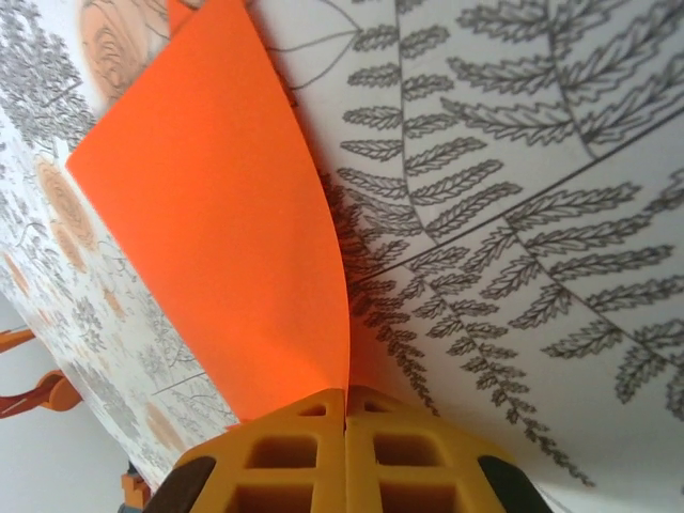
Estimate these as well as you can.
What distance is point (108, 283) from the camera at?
19.7 centimeters
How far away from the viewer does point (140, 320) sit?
19.4 centimeters
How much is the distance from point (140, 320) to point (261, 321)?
11.0 centimeters
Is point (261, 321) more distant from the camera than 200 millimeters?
no
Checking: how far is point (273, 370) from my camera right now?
12.3 centimeters
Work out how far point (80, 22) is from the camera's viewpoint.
10.1 centimeters
